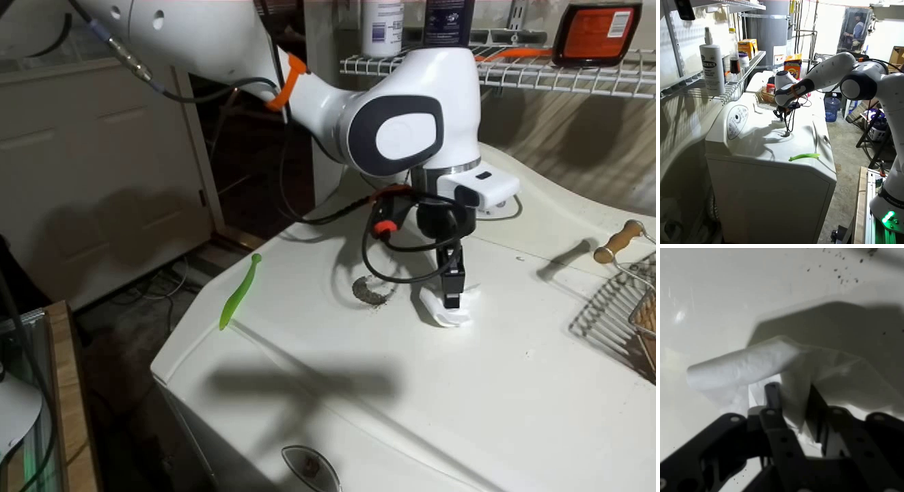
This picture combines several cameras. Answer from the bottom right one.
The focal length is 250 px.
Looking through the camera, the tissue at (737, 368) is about sixteen centimetres away.
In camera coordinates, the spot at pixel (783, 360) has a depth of fifteen centimetres.
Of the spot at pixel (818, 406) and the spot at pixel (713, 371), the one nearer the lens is the spot at pixel (818, 406).
